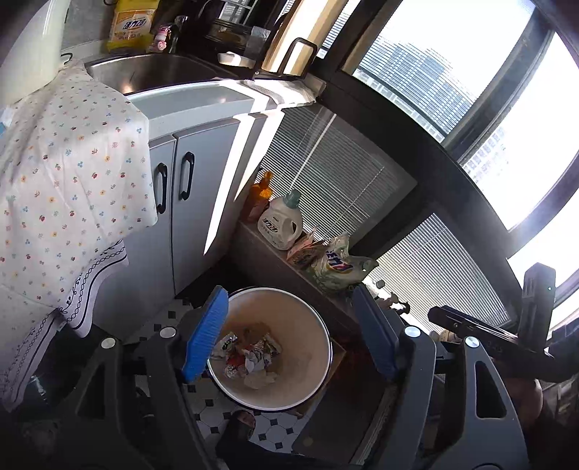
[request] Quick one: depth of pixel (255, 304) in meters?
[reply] 0.449 meters
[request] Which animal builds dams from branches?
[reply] The beaver
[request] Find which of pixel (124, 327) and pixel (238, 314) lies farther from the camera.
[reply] Pixel (124, 327)
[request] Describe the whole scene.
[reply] A tilted view shows a narrow utility area with a sink above grey cupboard doors and a patterned cloth hanging on the left. A white bin holding some rubbish sits on the floor between two blue-tipped gripper fingers, with bottles and bags on a ledge behind it. Bright windows on the right look out towards a tall building.
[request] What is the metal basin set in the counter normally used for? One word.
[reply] Washing
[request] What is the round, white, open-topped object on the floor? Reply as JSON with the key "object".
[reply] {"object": "bucket"}
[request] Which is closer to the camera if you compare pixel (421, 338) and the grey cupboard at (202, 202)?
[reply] Pixel (421, 338)
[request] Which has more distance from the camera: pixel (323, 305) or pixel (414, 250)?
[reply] Pixel (323, 305)
